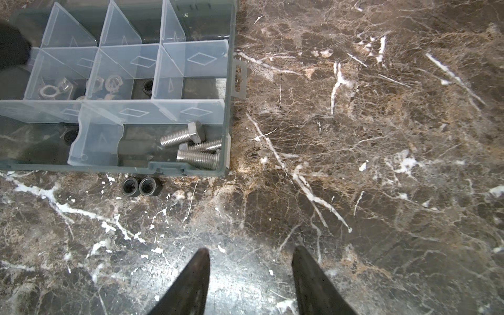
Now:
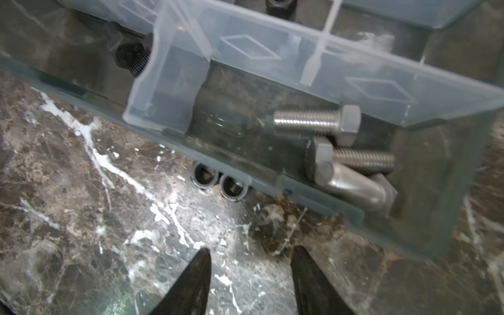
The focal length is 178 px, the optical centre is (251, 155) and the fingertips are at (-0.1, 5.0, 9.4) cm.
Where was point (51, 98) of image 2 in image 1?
[22, 181]
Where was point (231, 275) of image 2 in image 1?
[161, 245]
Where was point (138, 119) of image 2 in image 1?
[78, 162]
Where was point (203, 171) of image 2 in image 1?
[131, 188]
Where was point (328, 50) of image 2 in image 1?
[160, 104]
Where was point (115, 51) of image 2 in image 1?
[63, 137]
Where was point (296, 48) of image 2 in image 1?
[149, 107]
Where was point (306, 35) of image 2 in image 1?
[145, 102]
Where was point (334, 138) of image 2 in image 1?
[192, 141]
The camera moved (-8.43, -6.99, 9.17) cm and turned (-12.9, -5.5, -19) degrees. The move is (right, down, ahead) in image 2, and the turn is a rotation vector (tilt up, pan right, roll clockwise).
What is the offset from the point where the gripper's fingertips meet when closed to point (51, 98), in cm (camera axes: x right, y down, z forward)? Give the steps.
Same point in image 1: (22, 181)
Lens distortion: small, but non-square pixels can throw off triangulation
Depth by eye: about 15.8 cm
Right of the camera: about -17.9 cm
Down from the camera: about -4.8 cm
Offset = (right, down, depth) - fingertips = (-17.9, -4.8, 15.8) - (-0.1, 5.0, 9.4) = (-17.8, -9.8, 6.4) cm
Between the fingers? no
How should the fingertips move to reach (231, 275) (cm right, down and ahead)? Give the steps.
Same point in image 1: (161, 245)
Lens distortion: small
Corrected for the turn = (161, 245) rotated by (12.9, 5.5, 19) degrees = (171, 170)
Disparity in y = 170 - 275 = -105 px
Pixels from centre = 170 - 155 = 15 px
Depth = (focal length * move down - pixels from centre * move ahead) / disparity = (178 * (-6.99) - 15 * 9.17) / (-105) = (-1244.22 - 137.55) / (-105) = -1381.77 / (-105) = 13.2 cm
Right of the camera: about -1.5 cm
Down from the camera: about 8.4 cm
Offset = (right, down, depth) - fingertips = (-1.5, 8.4, 13.2) - (-0.1, 5.0, 9.4) = (-1.4, 3.4, 3.8) cm
Between the fingers? no
